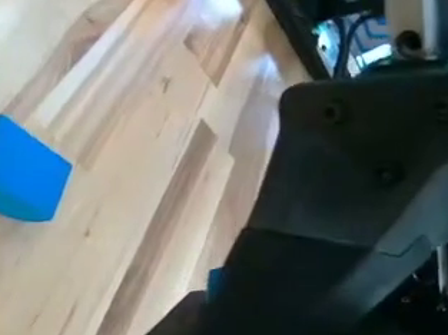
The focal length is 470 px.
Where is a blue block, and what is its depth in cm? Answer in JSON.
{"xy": [17, 173], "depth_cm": 18.8}
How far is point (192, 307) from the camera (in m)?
0.096
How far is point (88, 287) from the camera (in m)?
0.229
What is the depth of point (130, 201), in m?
0.266
